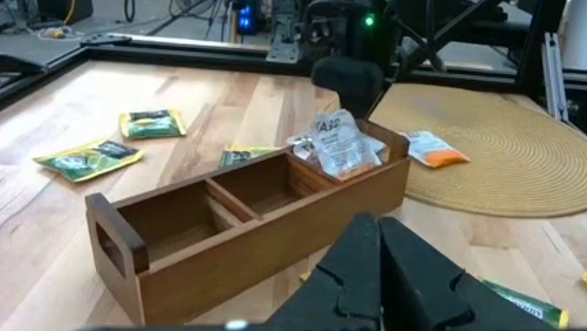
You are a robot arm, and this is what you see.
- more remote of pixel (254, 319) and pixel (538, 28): pixel (538, 28)
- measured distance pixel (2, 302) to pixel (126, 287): 8.6 cm
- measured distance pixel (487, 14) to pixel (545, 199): 45.5 cm
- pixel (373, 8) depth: 40.8 cm
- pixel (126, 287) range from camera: 26.8 cm
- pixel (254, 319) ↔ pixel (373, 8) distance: 29.0 cm
